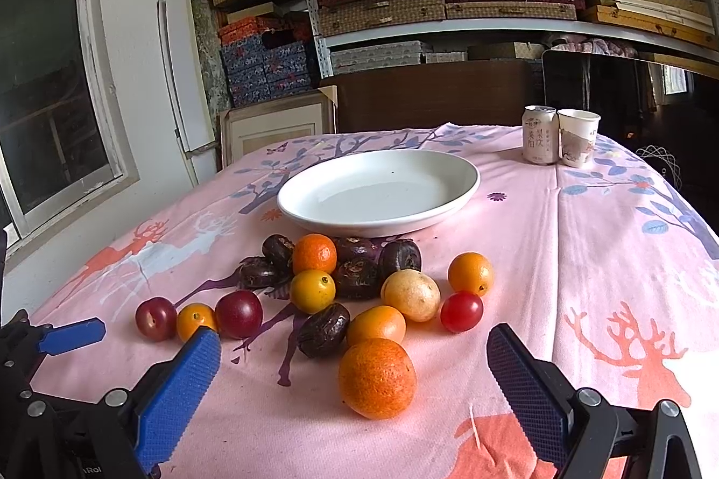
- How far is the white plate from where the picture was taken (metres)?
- Close to 0.446 meters.
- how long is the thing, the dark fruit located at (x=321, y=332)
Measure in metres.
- Around 0.041 meters, longest side.
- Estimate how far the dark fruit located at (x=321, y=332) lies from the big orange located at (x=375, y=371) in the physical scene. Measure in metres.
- That's roughly 0.059 meters.
